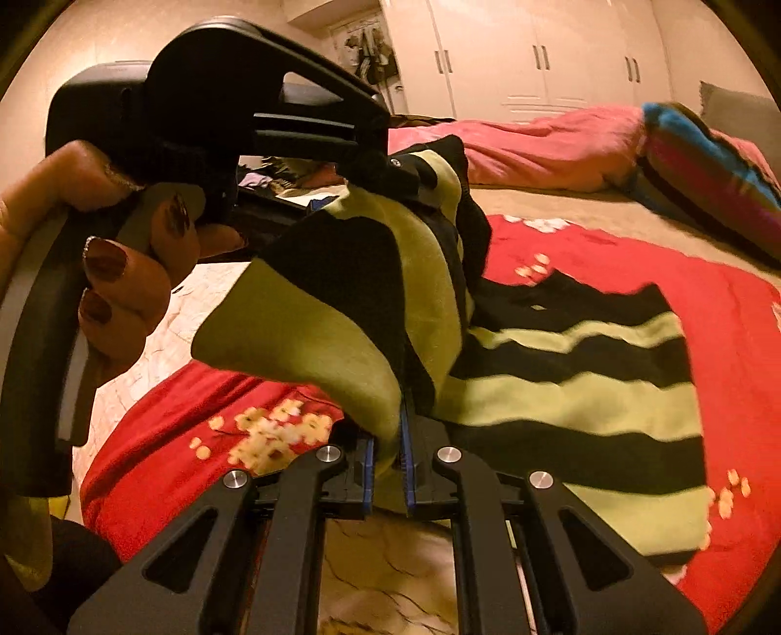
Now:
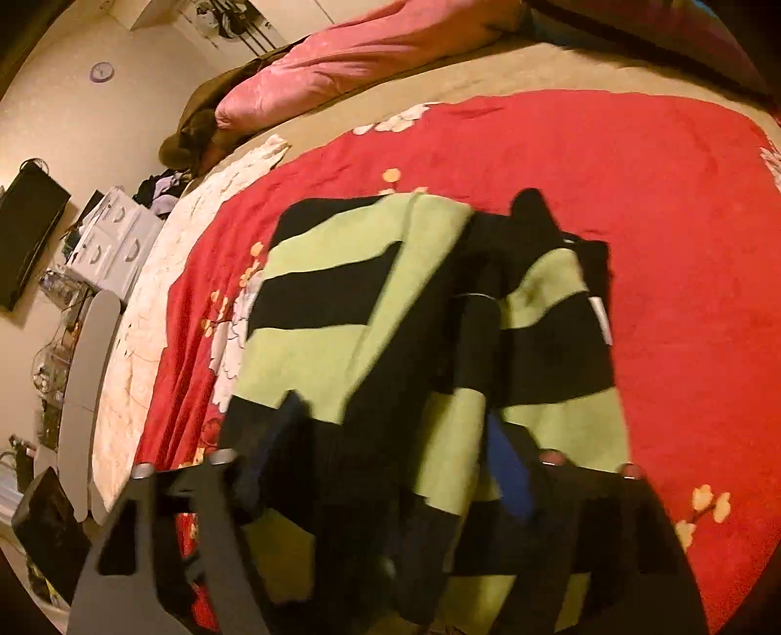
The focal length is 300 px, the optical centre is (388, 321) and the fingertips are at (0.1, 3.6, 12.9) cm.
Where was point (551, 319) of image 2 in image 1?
[668, 344]
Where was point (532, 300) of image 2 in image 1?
[656, 333]
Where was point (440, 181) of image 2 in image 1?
[581, 276]
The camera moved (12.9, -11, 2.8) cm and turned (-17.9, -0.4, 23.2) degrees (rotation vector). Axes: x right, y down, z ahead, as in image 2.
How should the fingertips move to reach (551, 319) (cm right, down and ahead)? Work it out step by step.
Match in image 1: (668, 344)
Lens distortion: too large to triangulate
Estimated depth: about 11.2 cm
Right of the camera: about 6.8 cm
Down from the camera: about -0.1 cm
From the fingertips = (right, down, depth) - fingertips = (6.8, -0.1, 11.2) - (0.1, 3.6, 12.9) = (6.7, -3.7, -1.7) cm
Is that point where the fingertips would close? no
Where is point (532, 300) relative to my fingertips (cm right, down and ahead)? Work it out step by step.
Match in image 1: (656, 333)
Lens distortion: too large to triangulate
Estimated depth: about 12.1 cm
Right of the camera: about 6.4 cm
Down from the camera: about -0.9 cm
From the fingertips = (right, down, depth) - fingertips = (6.4, -0.9, 12.1) - (0.1, 3.6, 12.9) = (6.3, -4.5, -0.8) cm
Is that point where the fingertips would close? no
